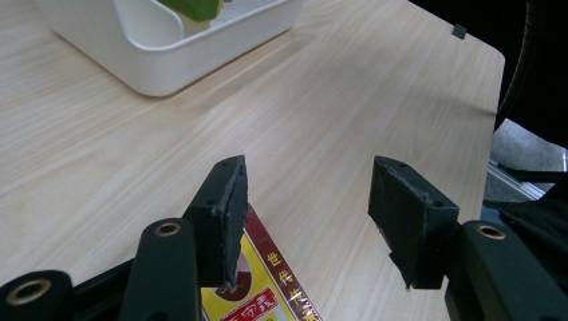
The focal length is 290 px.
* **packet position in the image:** (268, 296)
